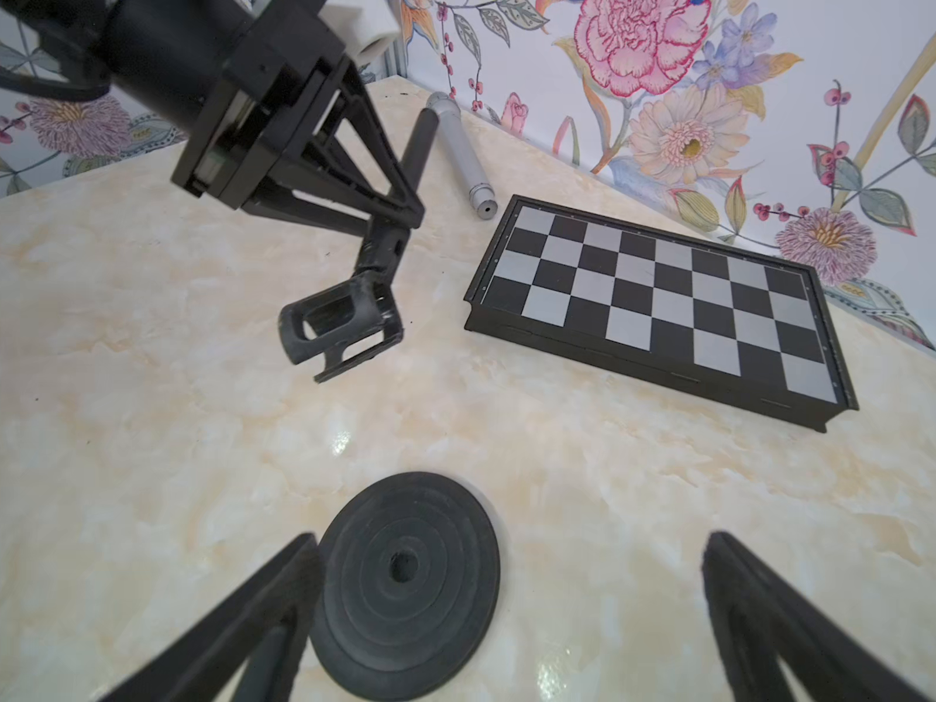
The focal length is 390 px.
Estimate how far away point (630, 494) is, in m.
0.292
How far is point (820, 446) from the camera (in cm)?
32.5
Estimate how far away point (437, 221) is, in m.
0.456
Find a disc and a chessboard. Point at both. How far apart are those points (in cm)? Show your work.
Disc: pixel (410, 544), depth: about 24.6 cm
Chessboard: pixel (695, 315), depth: about 34.6 cm
Difference across the image: about 26.4 cm
Depth difference = 34.6 - 24.6 = 10.0 cm
Distance = sqrt(difference across the image^2 + depth difference^2) = sqrt(26.4^2 + 10.0^2) = 28.2 cm
